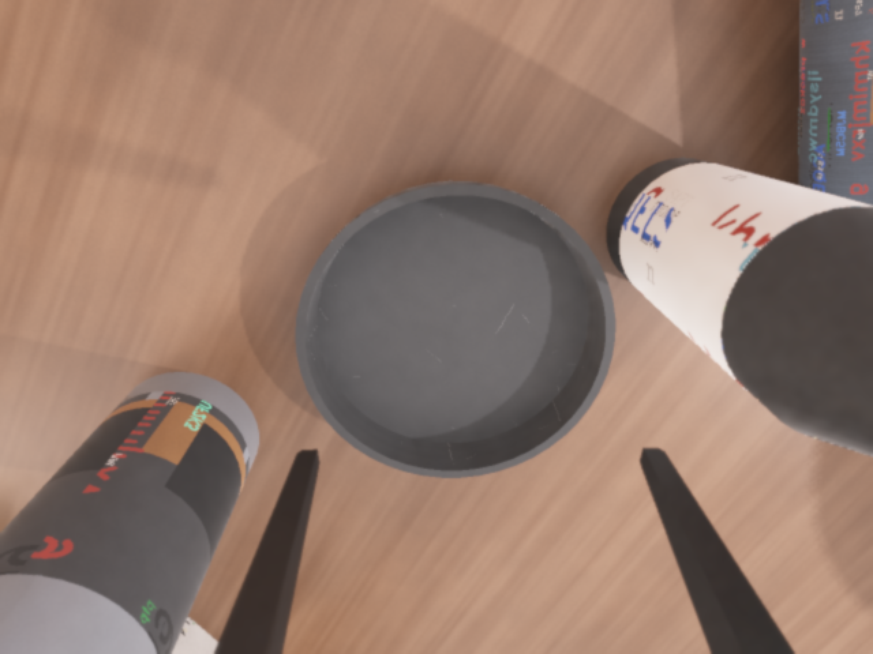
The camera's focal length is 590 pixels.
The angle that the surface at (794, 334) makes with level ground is 70°.
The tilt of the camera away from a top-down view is 23°.
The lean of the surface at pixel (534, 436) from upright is 4°.
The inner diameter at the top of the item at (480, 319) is 9.9 cm.
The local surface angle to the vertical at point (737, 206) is 0°.
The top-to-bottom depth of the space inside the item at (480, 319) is 1.6 cm.
